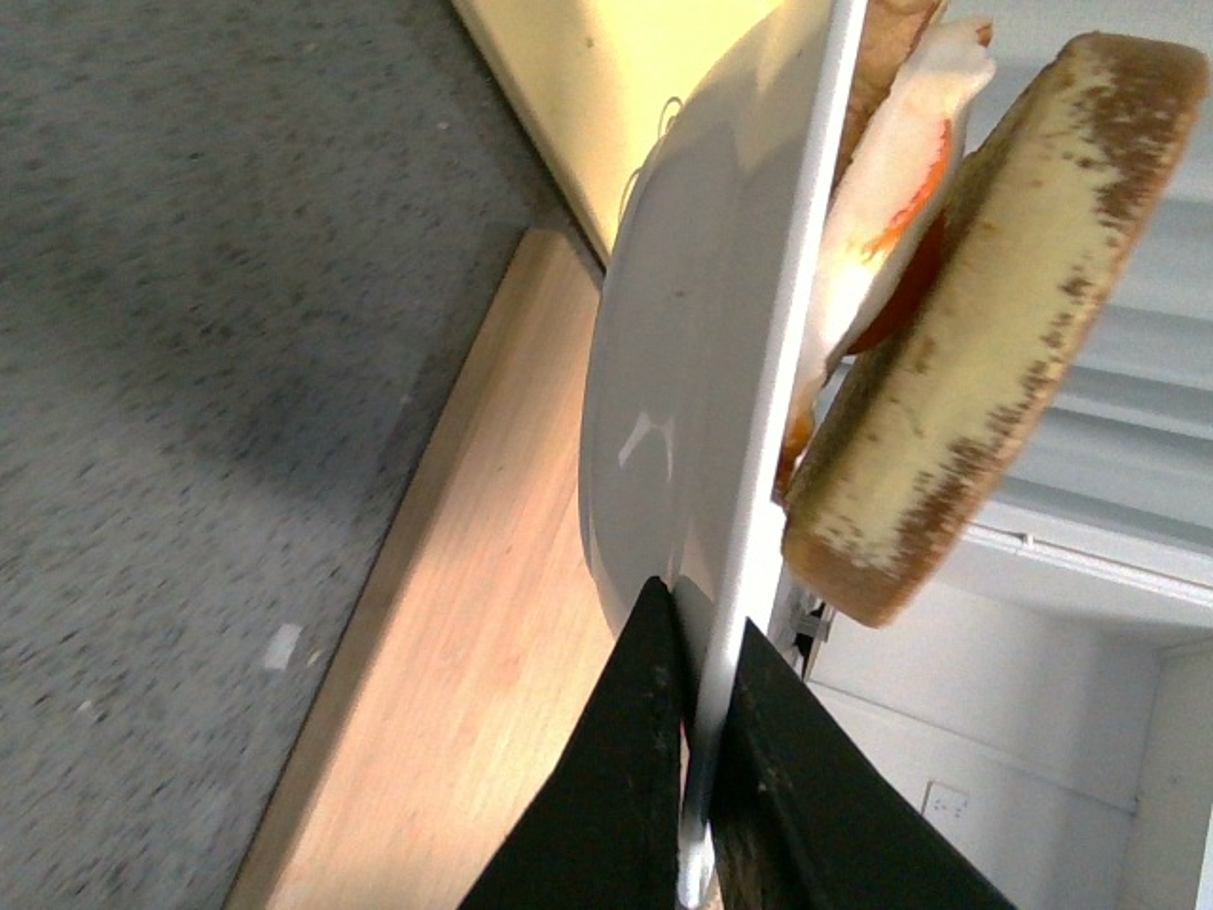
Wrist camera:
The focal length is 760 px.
Which is closer to where the photo was taken from, the wooden board at (474, 649) or the bread at (937, 408)? The bread
What is the longest measurement of the bread at (937, 408)? Answer in inches. 3 inches
